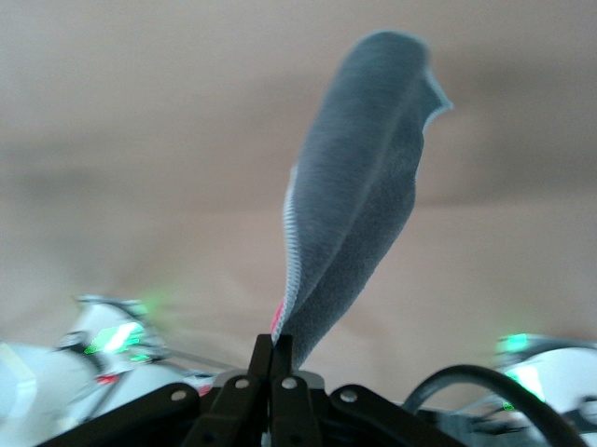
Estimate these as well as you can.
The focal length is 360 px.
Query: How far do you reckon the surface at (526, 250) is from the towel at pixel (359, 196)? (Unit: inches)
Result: 20.0 in
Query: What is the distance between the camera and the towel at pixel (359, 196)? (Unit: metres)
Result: 0.159 m
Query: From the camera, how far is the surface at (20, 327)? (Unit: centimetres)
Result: 117.8 cm
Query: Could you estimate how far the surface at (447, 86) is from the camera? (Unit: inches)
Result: 18.0 in
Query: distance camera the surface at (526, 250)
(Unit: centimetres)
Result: 55.0 cm
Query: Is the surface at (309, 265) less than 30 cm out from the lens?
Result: yes
